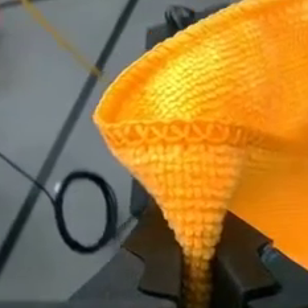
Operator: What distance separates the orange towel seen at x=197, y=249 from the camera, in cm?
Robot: 8.3
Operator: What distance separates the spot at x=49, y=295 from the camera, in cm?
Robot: 154.8
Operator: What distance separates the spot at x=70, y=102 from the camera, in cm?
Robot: 219.5
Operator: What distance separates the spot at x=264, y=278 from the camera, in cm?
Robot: 6.4
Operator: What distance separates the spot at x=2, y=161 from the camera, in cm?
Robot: 212.5
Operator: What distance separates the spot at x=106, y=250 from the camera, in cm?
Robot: 155.9
